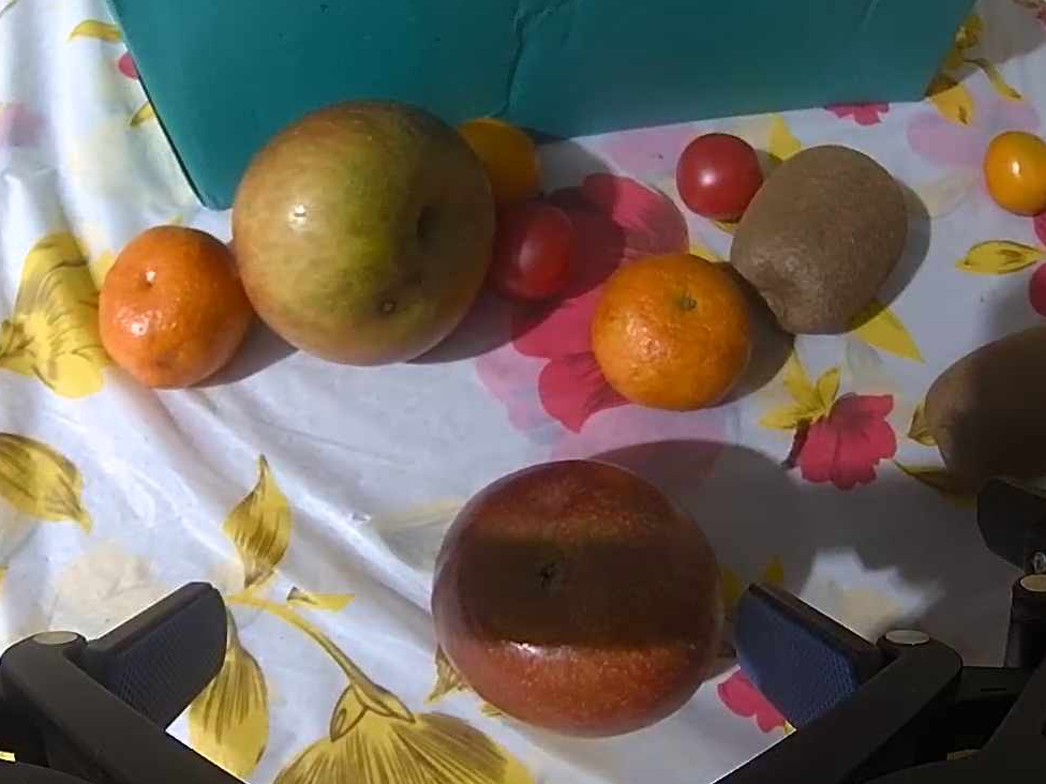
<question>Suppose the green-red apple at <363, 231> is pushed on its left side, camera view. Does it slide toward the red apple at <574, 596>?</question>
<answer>Yes</answer>
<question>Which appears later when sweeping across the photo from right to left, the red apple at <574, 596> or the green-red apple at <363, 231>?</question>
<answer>The green-red apple</answer>
